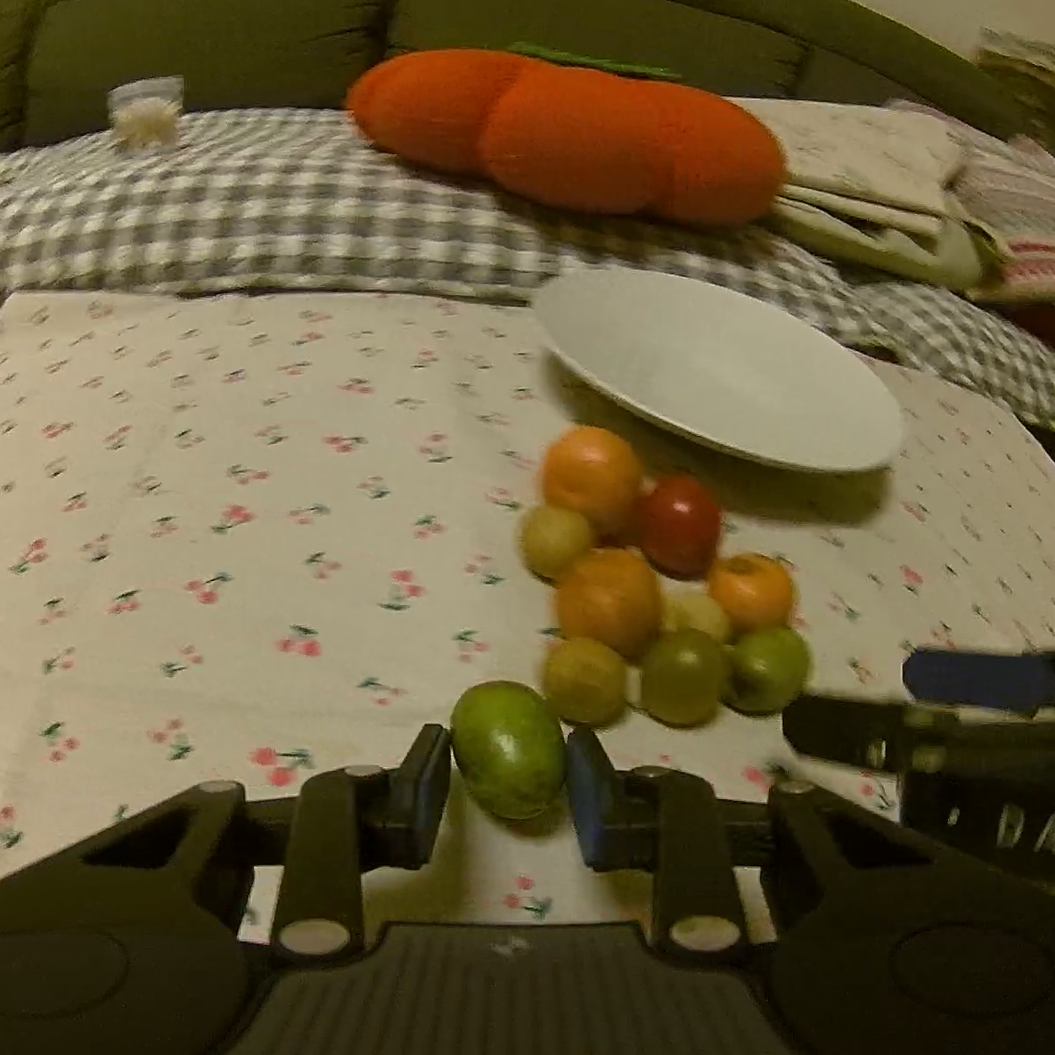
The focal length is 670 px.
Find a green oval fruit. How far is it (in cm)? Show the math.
Pixel: (510, 749)
Edges: (499, 681), (520, 821)
Size in the image = sqrt((520 - 499)**2 + (821 - 681)**2) = 142 px
Real size ~ 3.4 cm
Depth = focal length * real size / size in the image = 670 * 3.4 / 142 = 16.0 cm
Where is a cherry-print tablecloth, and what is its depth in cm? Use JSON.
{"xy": [118, 540], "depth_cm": 22.7}
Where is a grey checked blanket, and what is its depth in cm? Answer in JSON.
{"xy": [233, 201], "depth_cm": 36.5}
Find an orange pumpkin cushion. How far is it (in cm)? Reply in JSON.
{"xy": [572, 134], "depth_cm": 34.8}
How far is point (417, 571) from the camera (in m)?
0.238
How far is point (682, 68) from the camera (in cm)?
68.0
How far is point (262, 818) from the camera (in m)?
0.095
